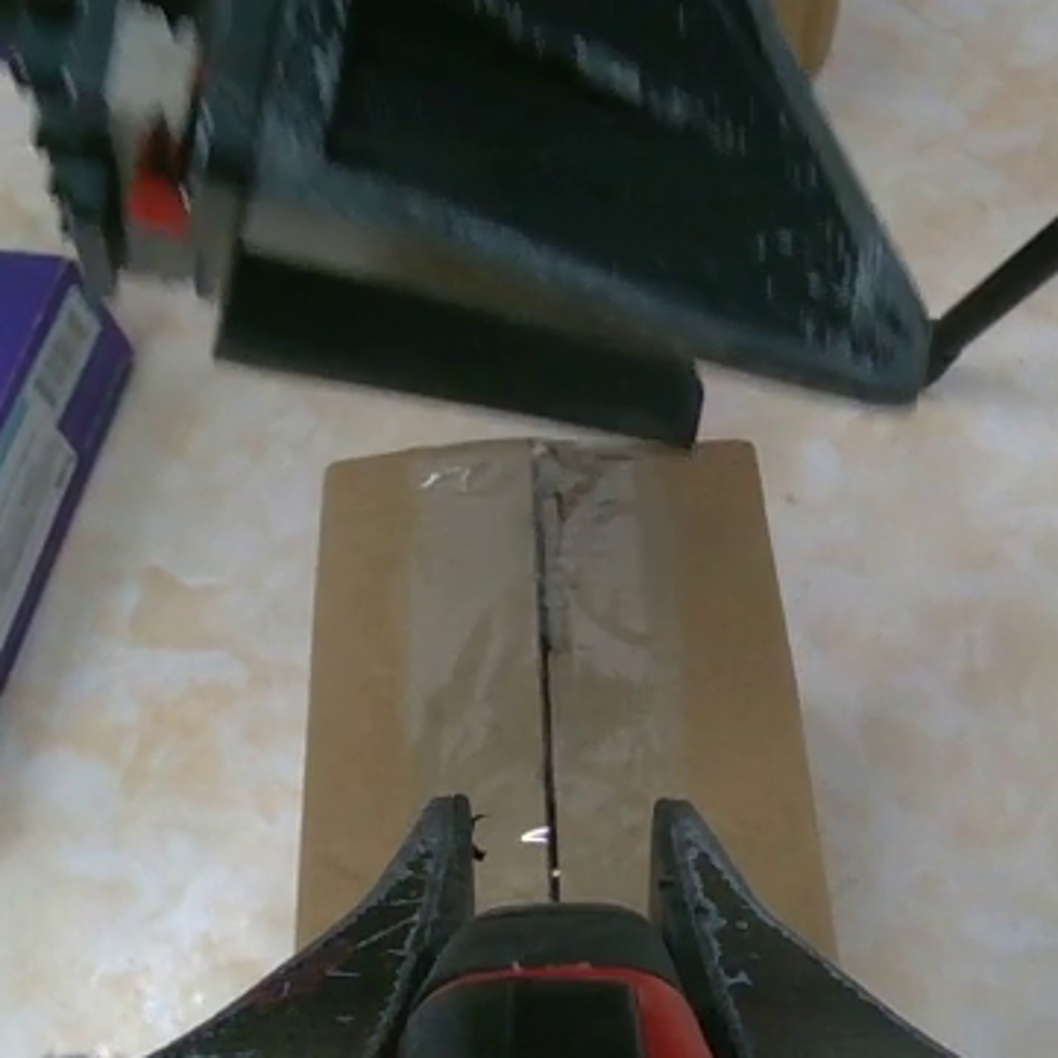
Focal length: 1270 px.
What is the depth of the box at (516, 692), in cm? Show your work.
Real size ≈ 9.5 cm
Opposite edges: (312, 689), (799, 697)
Apparent size = sqrt((799 - 312)^2 + (697 - 689)^2) = 487 px
Depth = focal length * real size / apparent size = 1270 * 9.5 / 487 = 24.8 cm
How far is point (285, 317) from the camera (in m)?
0.183
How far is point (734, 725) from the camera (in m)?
0.244
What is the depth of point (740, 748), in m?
0.242
